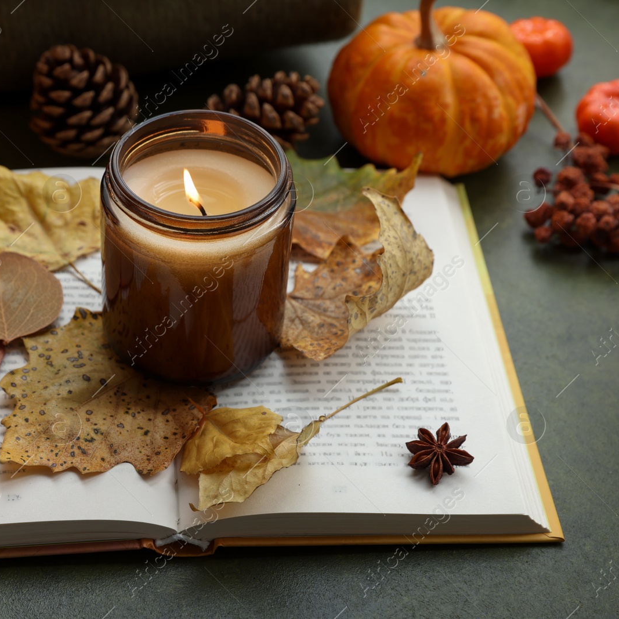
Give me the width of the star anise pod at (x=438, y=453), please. 25 millimeters
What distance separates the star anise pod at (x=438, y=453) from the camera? 422 millimeters
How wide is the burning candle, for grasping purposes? 69 millimeters
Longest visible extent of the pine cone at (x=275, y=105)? 52 millimeters
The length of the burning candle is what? 100 millimeters
